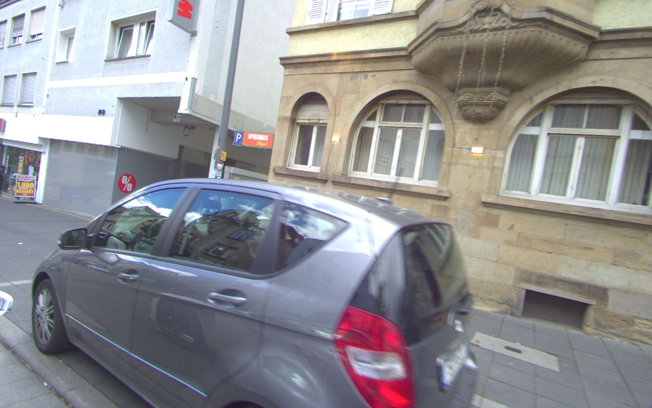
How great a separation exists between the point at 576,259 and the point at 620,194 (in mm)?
1176

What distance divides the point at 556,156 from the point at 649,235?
180 cm

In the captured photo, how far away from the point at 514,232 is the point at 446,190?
1240mm

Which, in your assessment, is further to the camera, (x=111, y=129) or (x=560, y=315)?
(x=111, y=129)

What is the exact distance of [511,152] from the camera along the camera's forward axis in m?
5.82

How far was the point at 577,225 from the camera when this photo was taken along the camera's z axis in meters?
5.03

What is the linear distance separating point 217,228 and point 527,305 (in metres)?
5.34

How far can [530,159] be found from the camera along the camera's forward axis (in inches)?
238

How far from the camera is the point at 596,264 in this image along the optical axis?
4904mm

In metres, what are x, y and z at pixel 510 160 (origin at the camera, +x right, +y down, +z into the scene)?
(3.16, -0.88, 5.80)

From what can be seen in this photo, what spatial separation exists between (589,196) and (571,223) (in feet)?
3.05

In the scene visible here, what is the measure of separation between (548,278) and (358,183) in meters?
3.57

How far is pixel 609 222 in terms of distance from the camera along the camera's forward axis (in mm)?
4811

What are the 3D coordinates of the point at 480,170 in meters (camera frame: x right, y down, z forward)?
(2.62, -0.71, 5.74)

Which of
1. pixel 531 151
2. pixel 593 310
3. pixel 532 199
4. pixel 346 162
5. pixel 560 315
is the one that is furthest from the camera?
pixel 346 162

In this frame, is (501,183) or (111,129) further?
(111,129)

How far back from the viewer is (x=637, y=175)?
529 centimetres

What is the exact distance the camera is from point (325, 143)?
816 centimetres

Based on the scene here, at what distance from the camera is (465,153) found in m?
5.93

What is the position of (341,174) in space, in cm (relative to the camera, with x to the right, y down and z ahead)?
(29, -78, 708)

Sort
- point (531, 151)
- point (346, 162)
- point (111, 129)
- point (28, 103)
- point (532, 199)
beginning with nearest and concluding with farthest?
1. point (532, 199)
2. point (531, 151)
3. point (346, 162)
4. point (111, 129)
5. point (28, 103)

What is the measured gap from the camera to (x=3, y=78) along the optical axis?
664 inches

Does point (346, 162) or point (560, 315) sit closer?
point (560, 315)
